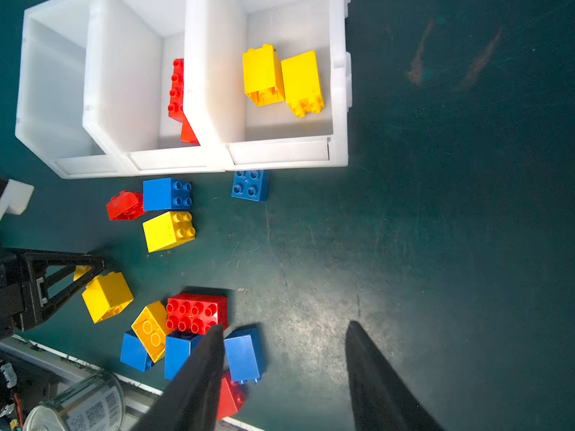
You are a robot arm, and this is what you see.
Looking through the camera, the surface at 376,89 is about 8.9 inches away.
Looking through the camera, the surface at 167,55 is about 11.4 inches away.
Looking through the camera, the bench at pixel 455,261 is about 8.3 inches away.
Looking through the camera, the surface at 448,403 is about 8.4 inches away.
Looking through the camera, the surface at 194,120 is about 7.9 inches away.
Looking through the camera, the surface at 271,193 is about 10.0 inches away.
